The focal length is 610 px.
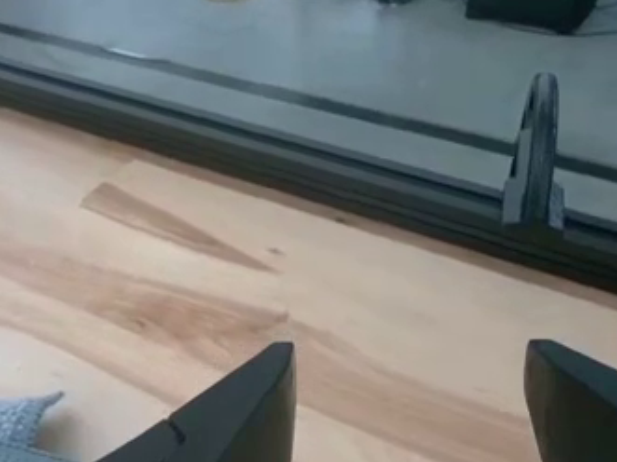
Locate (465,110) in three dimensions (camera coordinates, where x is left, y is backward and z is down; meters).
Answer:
(-0.511, -1.954, -0.389)

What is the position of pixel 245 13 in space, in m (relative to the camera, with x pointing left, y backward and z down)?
(0.262, -2.637, -0.919)

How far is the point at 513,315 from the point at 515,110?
73.34 inches

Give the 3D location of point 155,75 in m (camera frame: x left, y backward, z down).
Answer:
(0.544, -2.252, -0.558)

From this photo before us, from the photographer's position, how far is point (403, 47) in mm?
2323

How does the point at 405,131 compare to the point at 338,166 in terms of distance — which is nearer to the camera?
the point at 338,166

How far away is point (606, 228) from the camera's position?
230 mm

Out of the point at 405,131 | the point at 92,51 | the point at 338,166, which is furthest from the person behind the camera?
the point at 92,51

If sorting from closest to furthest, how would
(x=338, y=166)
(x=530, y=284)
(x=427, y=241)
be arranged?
(x=530, y=284), (x=427, y=241), (x=338, y=166)

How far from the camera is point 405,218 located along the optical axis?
10.19 inches

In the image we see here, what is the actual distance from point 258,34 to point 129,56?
0.502 m

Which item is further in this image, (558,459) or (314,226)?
(314,226)

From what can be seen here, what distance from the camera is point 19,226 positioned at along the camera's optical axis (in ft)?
0.901

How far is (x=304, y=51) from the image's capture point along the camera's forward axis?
2.334 metres

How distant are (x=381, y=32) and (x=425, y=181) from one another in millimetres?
2314

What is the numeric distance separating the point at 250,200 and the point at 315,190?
0.030 metres

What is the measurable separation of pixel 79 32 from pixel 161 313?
2.647 metres

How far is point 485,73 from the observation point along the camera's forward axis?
2.135m

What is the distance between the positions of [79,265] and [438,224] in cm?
14.9

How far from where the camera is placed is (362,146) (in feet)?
5.977

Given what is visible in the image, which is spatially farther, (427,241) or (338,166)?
(338,166)

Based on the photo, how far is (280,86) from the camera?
2140mm

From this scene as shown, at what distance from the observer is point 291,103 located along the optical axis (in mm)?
2046
